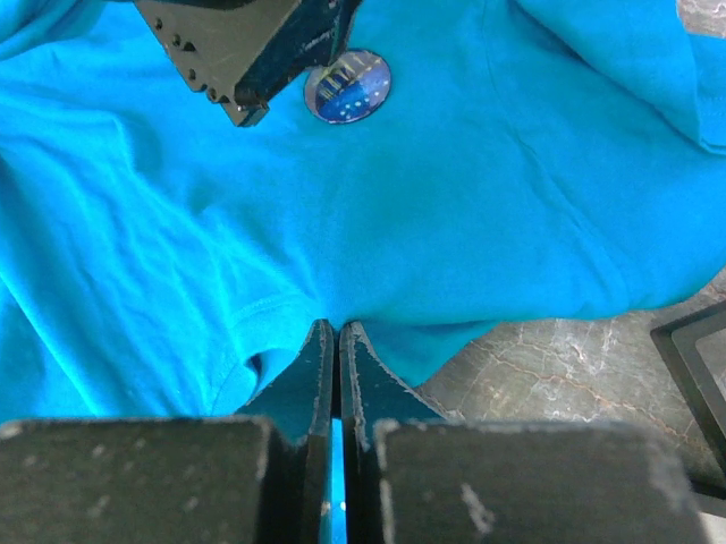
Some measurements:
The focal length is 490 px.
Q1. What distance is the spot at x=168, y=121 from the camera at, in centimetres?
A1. 24.6 centimetres.

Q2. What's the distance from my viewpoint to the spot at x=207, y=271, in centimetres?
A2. 24.3 centimetres.

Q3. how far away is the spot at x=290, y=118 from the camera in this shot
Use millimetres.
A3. 236 millimetres.

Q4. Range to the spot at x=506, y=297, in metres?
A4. 0.208 metres.

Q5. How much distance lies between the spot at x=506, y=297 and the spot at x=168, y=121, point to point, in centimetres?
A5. 18.6 centimetres.

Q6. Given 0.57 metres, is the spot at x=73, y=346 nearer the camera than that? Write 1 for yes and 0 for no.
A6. 1

